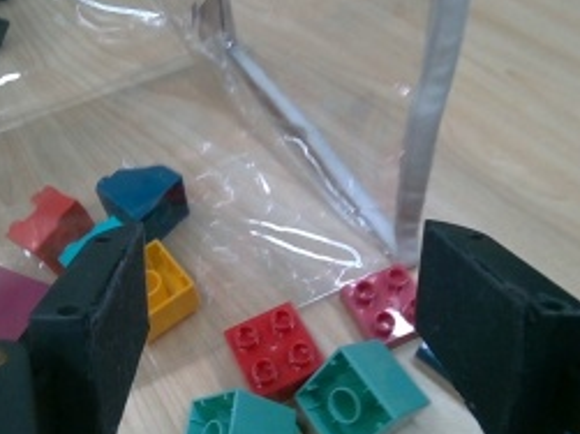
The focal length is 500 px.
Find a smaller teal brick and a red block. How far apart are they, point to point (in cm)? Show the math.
Smaller teal brick: pixel (361, 398), depth ≈ 18.2 cm
Red block: pixel (278, 358), depth ≈ 19.8 cm
Difference in the image plane ≈ 3.1 cm
Depth difference = 19.8 − 18.2 = 1.6 cm
Straight-line distance = √(difference in the image plane² + depth difference²) = √(3.1² + 1.6²) = 3.5 cm
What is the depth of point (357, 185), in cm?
26.3
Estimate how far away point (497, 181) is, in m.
0.262
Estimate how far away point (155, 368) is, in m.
0.219
